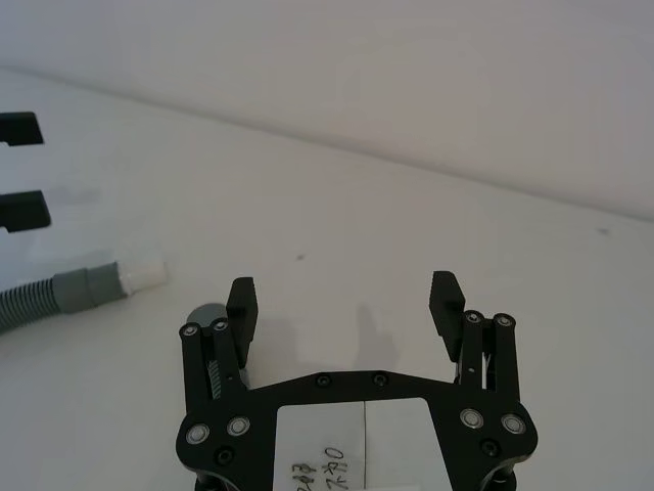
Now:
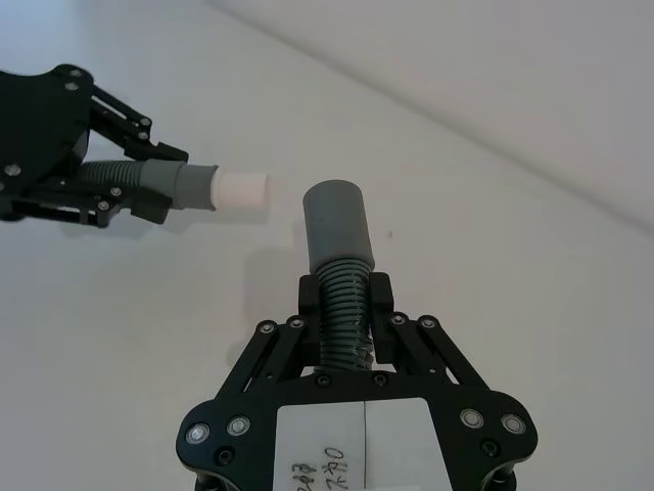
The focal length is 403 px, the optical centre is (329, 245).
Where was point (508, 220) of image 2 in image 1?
[364, 260]
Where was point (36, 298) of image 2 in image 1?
out of view
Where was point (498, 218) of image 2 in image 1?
[356, 260]
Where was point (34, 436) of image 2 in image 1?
out of view
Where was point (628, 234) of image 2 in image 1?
[459, 251]
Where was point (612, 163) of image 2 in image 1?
[439, 199]
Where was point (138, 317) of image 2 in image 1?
[30, 426]
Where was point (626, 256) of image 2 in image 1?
[460, 267]
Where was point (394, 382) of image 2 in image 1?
on the gripper
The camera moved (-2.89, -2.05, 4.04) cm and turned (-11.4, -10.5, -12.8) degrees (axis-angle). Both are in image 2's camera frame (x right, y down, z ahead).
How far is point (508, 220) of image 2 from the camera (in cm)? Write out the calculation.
Same point in image 1: (364, 260)
Lens distortion: small
With the camera's turn undone = (364, 260) rotated by (11.4, 10.5, 12.8) degrees = (446, 195)
Shift in x = 446 − 508 = -62 px
Pixels from centre = 446 − 329 = 117 px
Depth = (focal length × move right − pixels from centre × move ahead) ÷ shift = (403 × (-2.89) − 117 × 4.04) ÷ (-62) = (-1164.67 − 472.68) ÷ (-62) = -1637.35 ÷ (-62) = 26.4 cm
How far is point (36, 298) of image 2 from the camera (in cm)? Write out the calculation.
Same point in image 1: out of view, so can't triangulate
Estimated depth ≈ 21.3 cm
